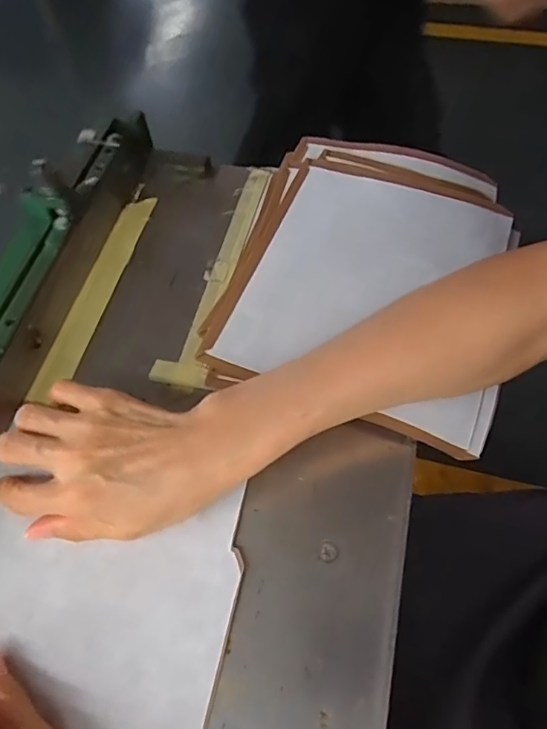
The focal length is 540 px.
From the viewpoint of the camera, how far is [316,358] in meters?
0.32

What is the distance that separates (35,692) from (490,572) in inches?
14.35

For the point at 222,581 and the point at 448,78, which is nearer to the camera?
the point at 222,581

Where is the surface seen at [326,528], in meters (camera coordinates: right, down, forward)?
(0.032, 0.099, 0.325)

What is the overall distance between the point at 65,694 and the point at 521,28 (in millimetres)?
2633

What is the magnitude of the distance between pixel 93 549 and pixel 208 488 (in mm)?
81

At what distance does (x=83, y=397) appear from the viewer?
325 millimetres

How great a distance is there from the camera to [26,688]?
0.28 m

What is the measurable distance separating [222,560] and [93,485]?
0.09 metres

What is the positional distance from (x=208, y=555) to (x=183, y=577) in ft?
0.06

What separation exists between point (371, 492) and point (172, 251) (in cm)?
25.5

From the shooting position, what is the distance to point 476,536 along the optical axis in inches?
19.09

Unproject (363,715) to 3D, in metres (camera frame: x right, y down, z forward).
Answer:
(0.046, 0.179, 0.276)

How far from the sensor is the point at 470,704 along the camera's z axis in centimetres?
41.7

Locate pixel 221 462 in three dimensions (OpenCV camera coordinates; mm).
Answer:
(-30, 55, 305)

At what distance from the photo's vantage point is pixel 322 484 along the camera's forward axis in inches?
13.30

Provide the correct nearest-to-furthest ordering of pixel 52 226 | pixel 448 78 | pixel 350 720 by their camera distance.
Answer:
pixel 350 720 → pixel 52 226 → pixel 448 78

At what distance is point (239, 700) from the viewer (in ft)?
0.92

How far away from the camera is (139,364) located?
0.39 meters

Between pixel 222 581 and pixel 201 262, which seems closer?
pixel 222 581

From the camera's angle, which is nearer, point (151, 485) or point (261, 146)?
point (151, 485)

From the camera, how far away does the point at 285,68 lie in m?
1.02

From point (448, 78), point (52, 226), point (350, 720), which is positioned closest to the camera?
point (350, 720)
